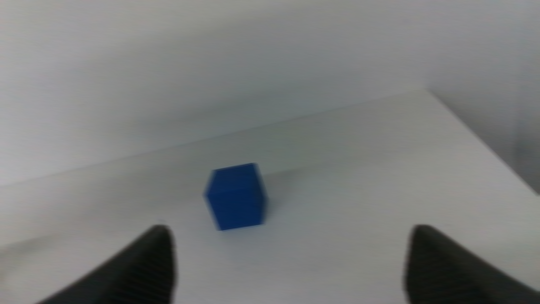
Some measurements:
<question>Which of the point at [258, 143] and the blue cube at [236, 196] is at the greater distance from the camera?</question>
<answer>point at [258, 143]</answer>
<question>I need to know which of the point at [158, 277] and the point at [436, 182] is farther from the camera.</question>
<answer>point at [436, 182]</answer>
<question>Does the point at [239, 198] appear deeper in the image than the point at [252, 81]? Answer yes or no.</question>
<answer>No.</answer>
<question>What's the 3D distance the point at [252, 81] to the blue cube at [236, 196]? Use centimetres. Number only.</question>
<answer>27.4</answer>
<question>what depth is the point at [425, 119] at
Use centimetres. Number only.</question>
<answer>54.2</answer>
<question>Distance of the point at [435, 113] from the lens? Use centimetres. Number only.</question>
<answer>55.2</answer>
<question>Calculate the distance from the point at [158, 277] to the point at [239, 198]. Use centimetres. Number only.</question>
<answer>29.8</answer>
